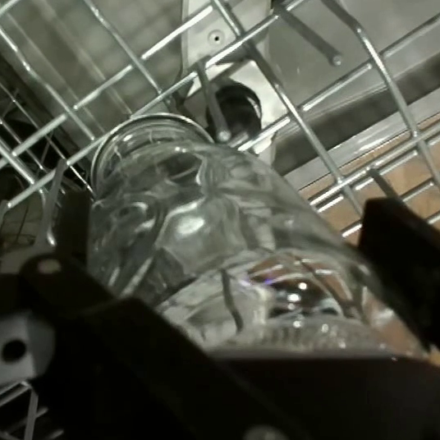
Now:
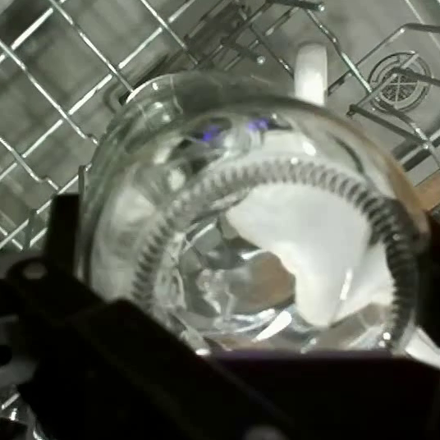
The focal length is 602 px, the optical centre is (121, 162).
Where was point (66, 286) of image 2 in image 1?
on the gripper
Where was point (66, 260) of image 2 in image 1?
on the gripper
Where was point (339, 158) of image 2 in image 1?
moved
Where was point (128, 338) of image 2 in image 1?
on the gripper
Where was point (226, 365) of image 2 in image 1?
on the gripper
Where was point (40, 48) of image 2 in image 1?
out of view
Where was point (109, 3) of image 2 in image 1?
out of view
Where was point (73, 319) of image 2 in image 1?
on the gripper
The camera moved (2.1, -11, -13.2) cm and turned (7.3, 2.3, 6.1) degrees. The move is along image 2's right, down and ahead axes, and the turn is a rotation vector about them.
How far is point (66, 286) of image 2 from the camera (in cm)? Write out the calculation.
Match in image 1: it moves with the camera, so can't triangulate
Depth by eye ≈ 11.2 cm
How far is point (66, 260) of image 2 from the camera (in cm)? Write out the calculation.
Match in image 1: it moves with the camera, so can't triangulate
Depth by eye ≈ 12.7 cm
